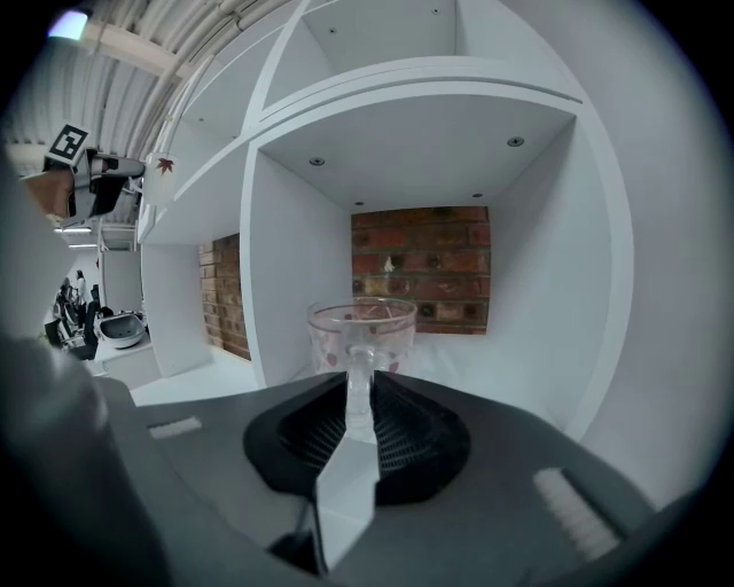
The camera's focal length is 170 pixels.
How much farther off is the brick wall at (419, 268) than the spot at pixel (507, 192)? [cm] 21.0 cm
